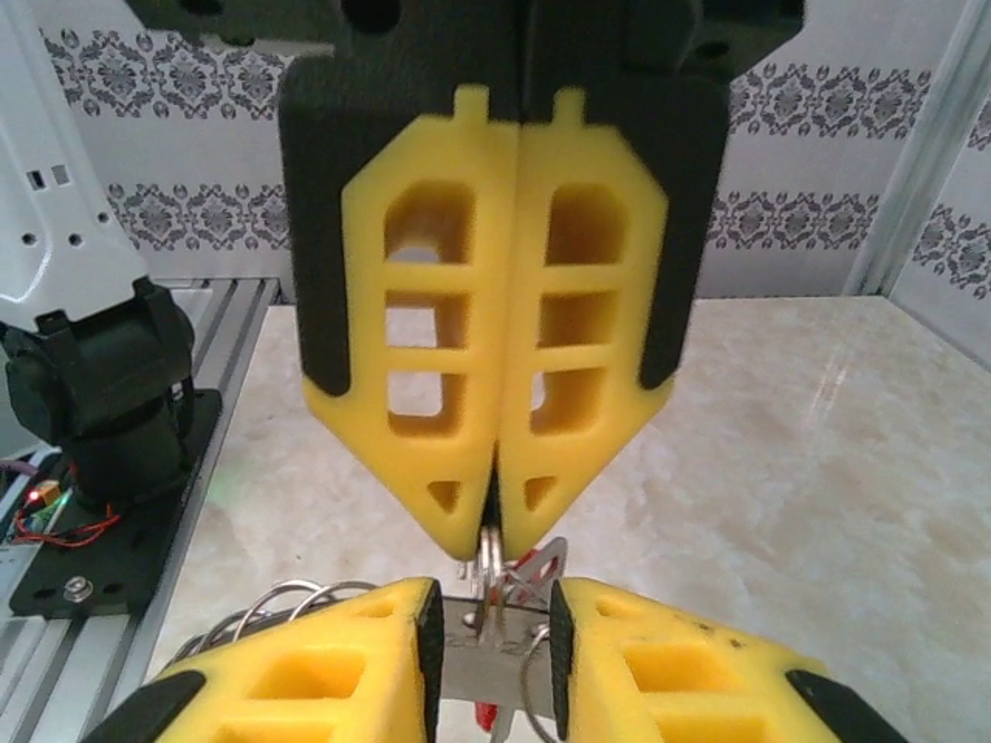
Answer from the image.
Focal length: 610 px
What forward advance puts the fingertips level with the key located at (491, 606)? Answer: 0.5 centimetres.
